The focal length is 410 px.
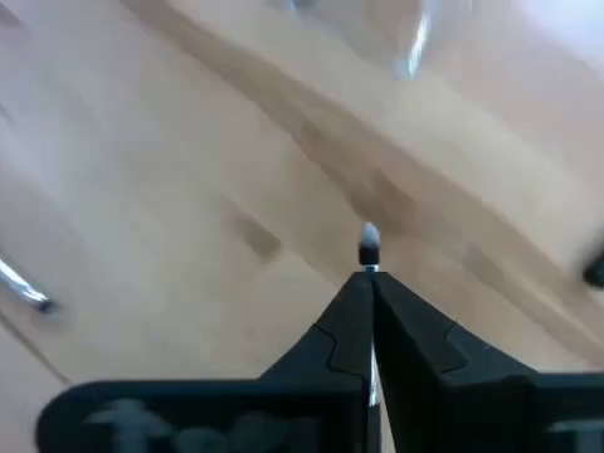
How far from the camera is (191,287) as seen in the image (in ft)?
0.517

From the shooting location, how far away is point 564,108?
0.152m

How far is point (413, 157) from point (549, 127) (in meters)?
0.055

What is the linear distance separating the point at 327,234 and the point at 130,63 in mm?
107

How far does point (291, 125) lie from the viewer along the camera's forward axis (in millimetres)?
162

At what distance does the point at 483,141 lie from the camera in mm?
154

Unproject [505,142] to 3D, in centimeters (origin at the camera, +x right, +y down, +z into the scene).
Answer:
(8.0, -3.3, 15.3)

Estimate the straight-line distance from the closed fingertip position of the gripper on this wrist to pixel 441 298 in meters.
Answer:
0.052

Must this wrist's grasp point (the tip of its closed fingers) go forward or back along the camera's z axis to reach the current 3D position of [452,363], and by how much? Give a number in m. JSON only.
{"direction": "back", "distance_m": 0.048}

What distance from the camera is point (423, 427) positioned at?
64 millimetres

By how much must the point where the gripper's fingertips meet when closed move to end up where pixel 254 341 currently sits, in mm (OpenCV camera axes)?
(-37, 25, 45)

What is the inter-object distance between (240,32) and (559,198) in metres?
0.143

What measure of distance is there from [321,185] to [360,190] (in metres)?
0.015

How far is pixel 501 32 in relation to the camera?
0.517ft

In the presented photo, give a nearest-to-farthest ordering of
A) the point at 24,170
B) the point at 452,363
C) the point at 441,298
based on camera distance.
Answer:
the point at 452,363
the point at 441,298
the point at 24,170

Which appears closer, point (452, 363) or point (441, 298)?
point (452, 363)

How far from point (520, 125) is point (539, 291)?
0.065m

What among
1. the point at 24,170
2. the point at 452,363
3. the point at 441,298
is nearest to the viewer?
the point at 452,363

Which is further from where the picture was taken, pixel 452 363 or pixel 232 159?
pixel 232 159

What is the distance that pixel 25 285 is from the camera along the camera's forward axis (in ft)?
0.537

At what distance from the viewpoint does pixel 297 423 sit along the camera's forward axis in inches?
1.34

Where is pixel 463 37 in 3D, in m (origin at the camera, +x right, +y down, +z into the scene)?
(0.066, -0.077, 0.159)

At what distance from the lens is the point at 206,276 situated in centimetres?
15.7

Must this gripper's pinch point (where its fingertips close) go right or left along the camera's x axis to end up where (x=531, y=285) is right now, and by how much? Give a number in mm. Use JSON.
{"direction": "right", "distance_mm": 65}

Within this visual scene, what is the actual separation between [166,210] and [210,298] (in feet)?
0.125

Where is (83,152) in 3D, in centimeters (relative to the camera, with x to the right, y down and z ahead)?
(-8.6, -2.9, 16.9)

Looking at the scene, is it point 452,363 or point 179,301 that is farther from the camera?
point 179,301
